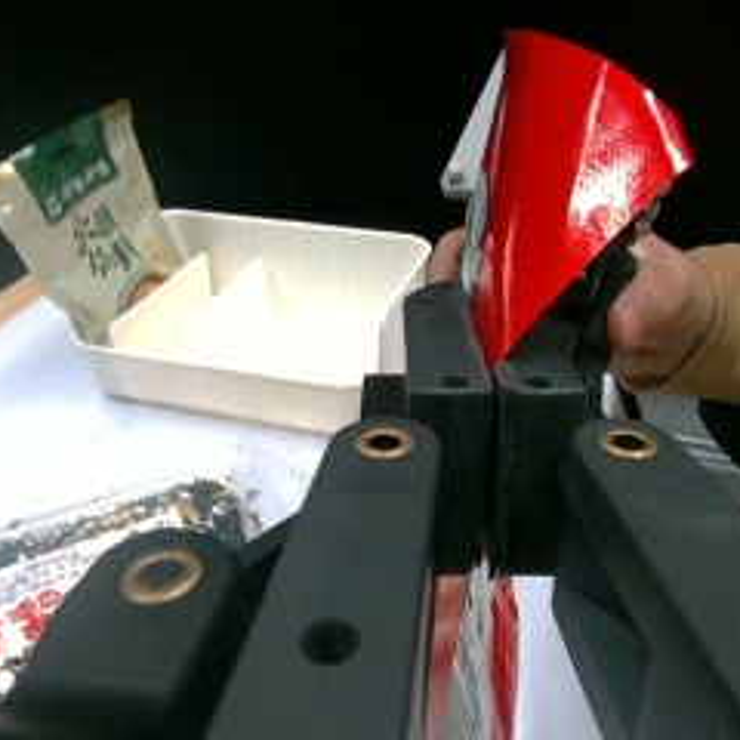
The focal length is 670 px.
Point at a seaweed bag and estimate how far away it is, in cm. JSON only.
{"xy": [66, 195], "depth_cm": 43.6}
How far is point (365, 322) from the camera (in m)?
0.54
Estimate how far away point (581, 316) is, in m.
0.25
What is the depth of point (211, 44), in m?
1.06
